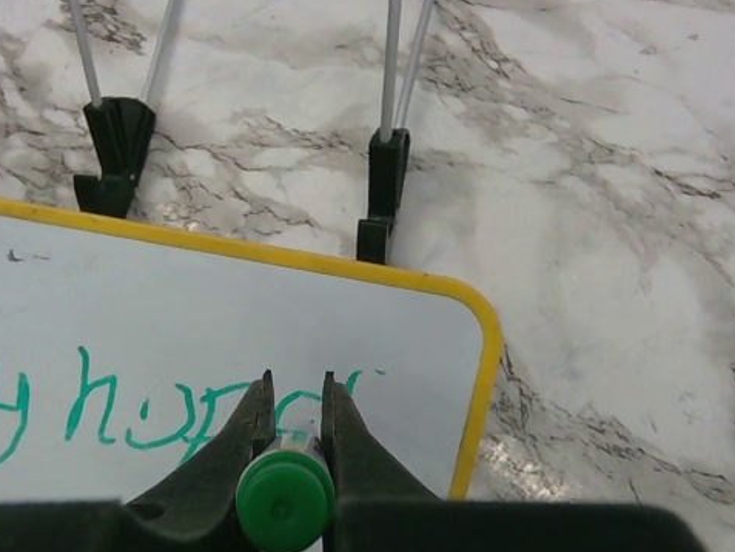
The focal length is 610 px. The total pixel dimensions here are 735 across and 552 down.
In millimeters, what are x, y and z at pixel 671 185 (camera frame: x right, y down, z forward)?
(139, -41, 288)

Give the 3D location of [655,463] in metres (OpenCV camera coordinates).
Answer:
(0.120, 0.078, 0.254)

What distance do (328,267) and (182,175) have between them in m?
0.162

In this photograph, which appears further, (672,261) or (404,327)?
(672,261)

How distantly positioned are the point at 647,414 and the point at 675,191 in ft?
0.336

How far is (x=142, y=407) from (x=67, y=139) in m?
0.202

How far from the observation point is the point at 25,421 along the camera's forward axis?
21.1 centimetres

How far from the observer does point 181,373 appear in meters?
0.205

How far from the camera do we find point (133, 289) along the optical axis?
0.665 feet

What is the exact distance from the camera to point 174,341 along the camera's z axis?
0.669 ft

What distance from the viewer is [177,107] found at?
335 millimetres

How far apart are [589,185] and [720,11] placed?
110mm

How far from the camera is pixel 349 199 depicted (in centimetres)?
30.6

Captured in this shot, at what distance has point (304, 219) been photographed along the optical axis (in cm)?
30.6

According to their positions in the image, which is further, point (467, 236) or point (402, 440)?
point (467, 236)

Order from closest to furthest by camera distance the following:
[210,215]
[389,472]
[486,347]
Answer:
1. [389,472]
2. [486,347]
3. [210,215]

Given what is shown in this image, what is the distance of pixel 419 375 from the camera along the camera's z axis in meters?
0.198

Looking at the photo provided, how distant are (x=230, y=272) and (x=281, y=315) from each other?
0.022 metres

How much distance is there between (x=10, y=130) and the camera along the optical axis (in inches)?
13.63

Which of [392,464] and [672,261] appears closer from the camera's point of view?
[392,464]

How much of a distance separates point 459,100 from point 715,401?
181 millimetres

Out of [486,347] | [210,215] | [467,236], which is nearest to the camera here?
[486,347]

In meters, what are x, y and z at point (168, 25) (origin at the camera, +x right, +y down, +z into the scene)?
(-0.115, -0.145, 0.351)
